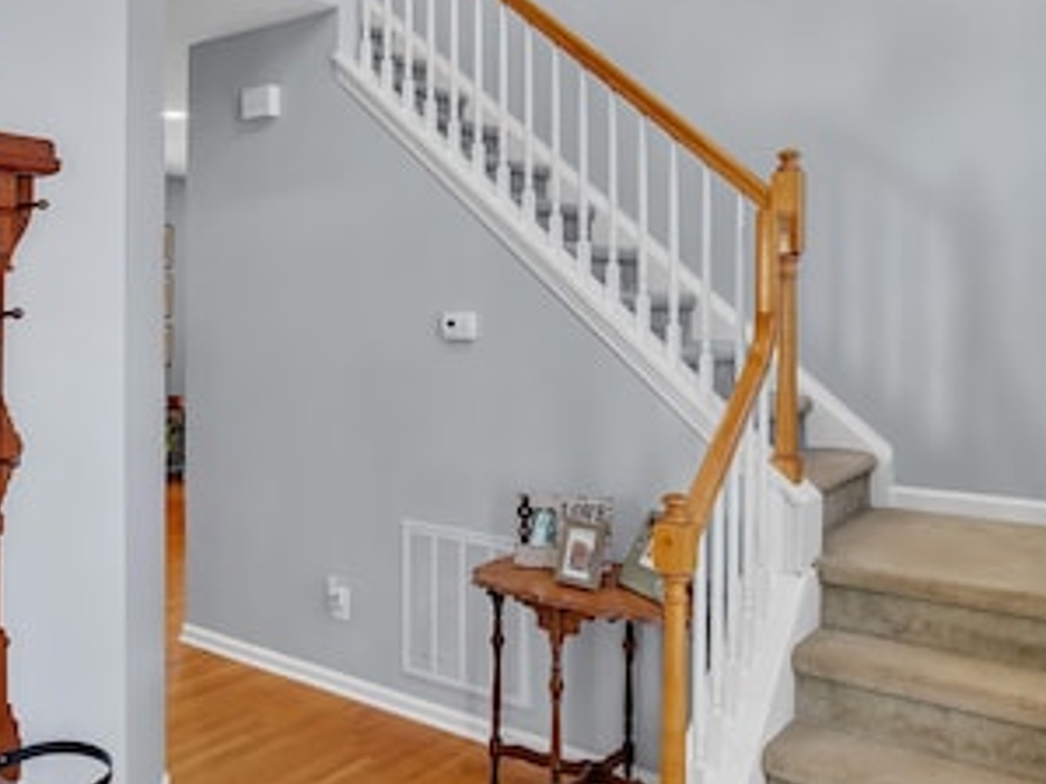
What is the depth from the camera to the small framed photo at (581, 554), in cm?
307.0
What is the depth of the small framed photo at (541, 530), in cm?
331.1
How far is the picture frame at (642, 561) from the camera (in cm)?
304.9
